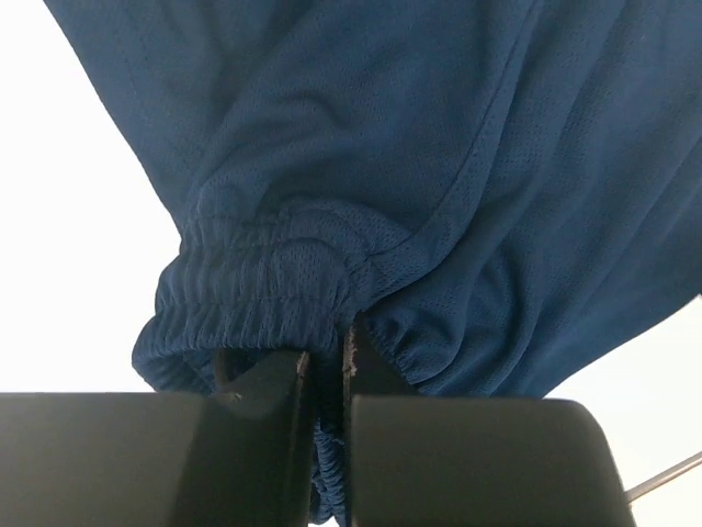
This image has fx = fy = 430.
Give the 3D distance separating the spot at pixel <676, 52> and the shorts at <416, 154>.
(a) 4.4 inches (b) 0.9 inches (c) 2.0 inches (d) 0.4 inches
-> (a)
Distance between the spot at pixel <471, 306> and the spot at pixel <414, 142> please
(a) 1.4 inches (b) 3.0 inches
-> (b)
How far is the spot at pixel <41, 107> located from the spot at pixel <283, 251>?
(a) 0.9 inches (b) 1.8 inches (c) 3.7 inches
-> (c)
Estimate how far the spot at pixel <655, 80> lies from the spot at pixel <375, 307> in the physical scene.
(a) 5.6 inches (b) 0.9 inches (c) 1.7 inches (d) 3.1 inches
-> (a)
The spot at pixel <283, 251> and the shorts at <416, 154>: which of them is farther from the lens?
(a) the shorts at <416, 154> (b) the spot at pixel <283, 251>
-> (a)
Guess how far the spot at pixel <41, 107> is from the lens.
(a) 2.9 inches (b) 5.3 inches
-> (b)
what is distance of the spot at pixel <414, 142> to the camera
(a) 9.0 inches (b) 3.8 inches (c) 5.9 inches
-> (c)
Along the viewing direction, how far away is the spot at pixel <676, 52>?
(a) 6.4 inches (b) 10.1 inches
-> (a)
